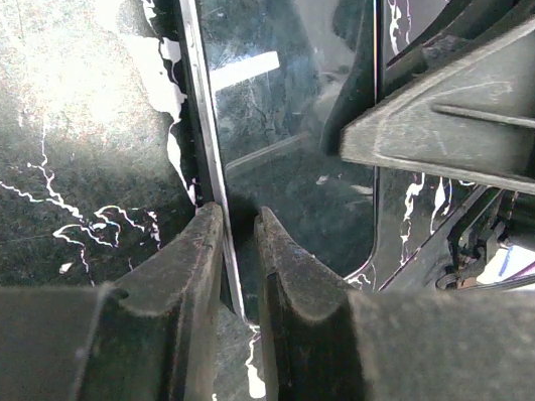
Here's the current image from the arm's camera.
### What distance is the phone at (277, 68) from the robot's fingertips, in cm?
Around 5.1 centimetres to the phone at (277, 68).

